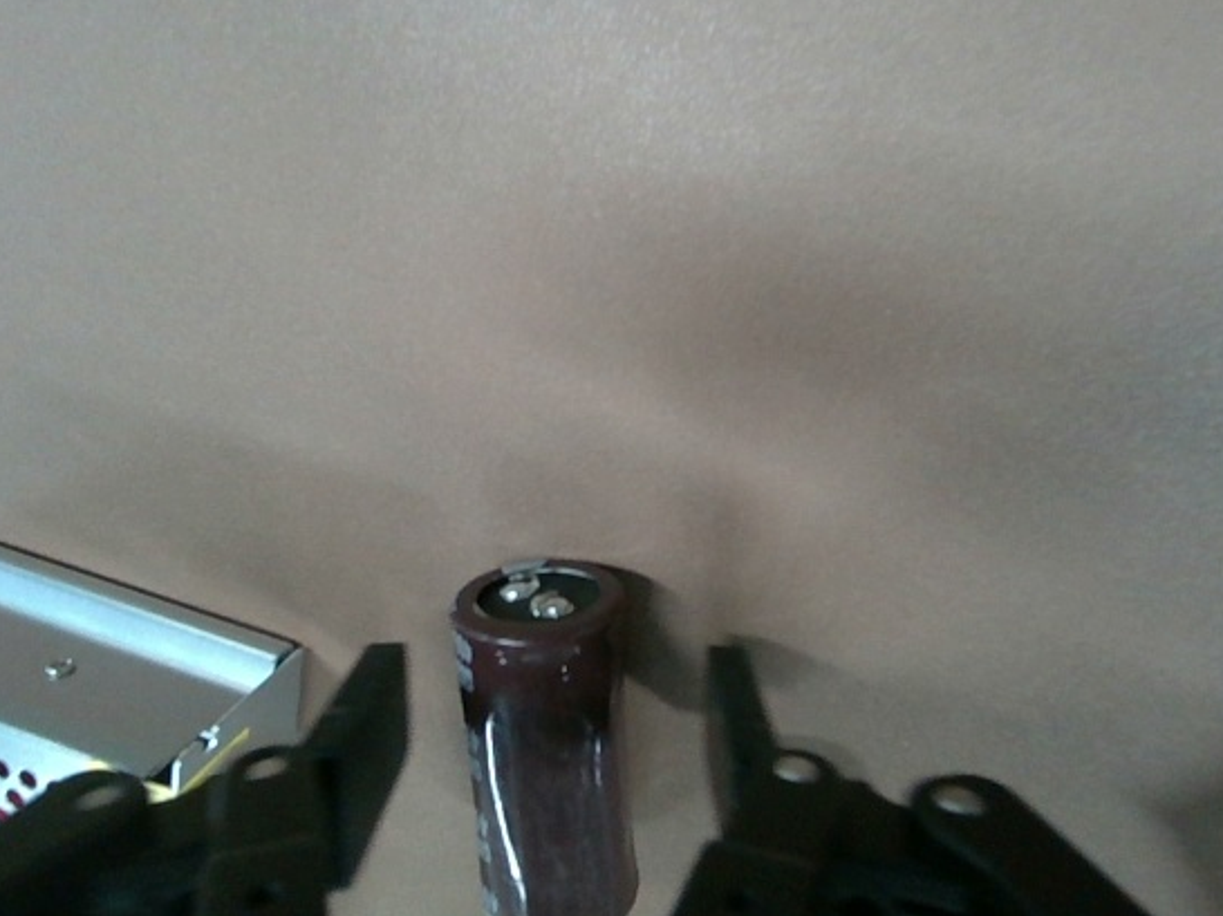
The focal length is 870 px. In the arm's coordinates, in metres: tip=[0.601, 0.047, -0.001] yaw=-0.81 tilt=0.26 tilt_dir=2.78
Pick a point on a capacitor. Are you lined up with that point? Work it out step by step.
Capacitor: at (543, 740)
Where the gripper would land: (552, 718)
Offset right in the picture ≈ 0.007 m
Offset up in the picture ≈ 0.013 m (measured in the arm's xy plane; from this camera angle, the point appears below the landing spot)
Picture right, in the arm's axes = (cos(yaw), sin(yaw)) = (cos(-0.81), sin(-0.81)) = (0.689, -0.724)
Picture up, in the arm's axes = (-sin(yaw), cos(yaw)) = (0.724, 0.689)
Move = offset right * picture right + offset up * picture up = 0.007 * (0.689, -0.724) + 0.013 * (0.724, 0.689) = (0.014, 0.004) m
New position = tip + move = (0.601, 0.047) + (0.014, 0.004) = (0.615, 0.051) m
Length of the move = sqrt(0.014^2 + 0.004^2) = 0.015 m
Lined up (within 0.02 m)? 0.015 < 0.02, so yes
